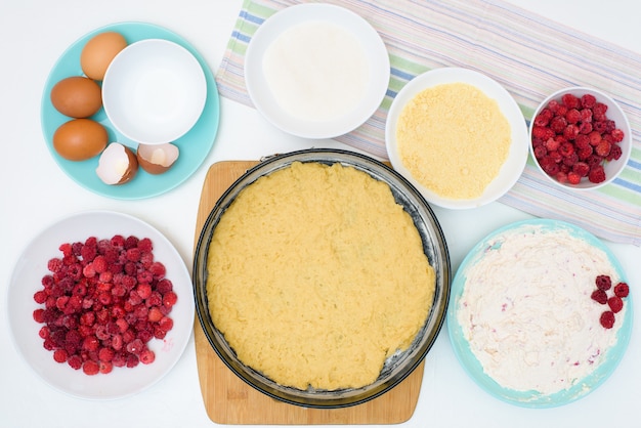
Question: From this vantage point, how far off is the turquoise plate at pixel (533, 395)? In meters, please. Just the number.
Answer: 0.924

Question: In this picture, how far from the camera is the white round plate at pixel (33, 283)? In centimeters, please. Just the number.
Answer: 91.8

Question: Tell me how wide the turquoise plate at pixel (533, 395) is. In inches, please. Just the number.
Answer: 7.7

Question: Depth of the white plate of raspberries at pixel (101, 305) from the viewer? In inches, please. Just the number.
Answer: 35.9

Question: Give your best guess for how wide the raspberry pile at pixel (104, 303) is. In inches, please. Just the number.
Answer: 5.9

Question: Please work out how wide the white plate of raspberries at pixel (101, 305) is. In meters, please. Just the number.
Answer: 0.197

